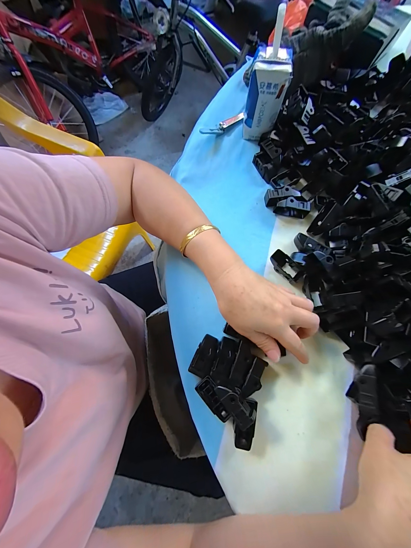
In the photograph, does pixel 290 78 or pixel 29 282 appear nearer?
pixel 29 282

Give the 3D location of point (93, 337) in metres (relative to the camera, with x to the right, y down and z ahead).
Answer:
(-0.122, 0.070, 0.228)

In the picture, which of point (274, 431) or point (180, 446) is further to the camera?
point (180, 446)

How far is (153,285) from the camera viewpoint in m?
0.592

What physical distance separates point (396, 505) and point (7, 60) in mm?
1822

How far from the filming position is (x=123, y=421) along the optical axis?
0.300 metres

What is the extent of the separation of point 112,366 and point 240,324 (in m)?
0.184

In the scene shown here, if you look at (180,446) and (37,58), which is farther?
(37,58)

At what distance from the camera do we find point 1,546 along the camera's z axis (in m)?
0.135

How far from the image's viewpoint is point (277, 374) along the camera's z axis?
26.5 cm

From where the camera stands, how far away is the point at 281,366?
0.268 metres

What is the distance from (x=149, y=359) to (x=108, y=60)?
1754mm

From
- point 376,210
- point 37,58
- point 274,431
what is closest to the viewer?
point 274,431

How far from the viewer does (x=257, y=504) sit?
22.9cm

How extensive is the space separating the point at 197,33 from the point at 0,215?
1447 mm

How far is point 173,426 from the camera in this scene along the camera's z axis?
16.98 inches

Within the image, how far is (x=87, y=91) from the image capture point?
4.674 feet

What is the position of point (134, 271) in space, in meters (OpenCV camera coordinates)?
(-0.197, -0.008, 0.585)

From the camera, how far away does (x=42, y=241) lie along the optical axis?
0.200m

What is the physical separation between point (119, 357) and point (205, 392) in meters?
0.125

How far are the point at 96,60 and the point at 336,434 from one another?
75.91 inches

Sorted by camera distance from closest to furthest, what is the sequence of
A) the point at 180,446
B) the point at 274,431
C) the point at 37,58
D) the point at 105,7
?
the point at 274,431, the point at 180,446, the point at 37,58, the point at 105,7

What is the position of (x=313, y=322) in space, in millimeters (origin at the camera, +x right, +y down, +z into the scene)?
(120, 54, 233)
